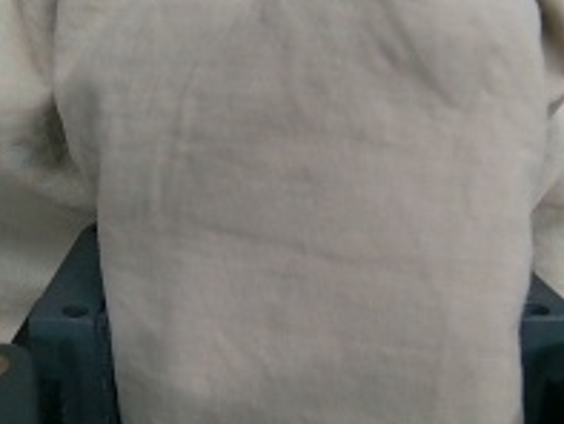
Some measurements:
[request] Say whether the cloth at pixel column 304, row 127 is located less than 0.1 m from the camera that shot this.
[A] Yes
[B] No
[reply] A
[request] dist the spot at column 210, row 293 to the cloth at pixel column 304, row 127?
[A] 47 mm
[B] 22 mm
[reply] B
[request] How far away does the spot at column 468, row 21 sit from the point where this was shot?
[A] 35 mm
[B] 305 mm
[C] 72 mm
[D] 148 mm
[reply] C
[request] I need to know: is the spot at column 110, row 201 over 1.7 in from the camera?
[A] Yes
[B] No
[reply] A
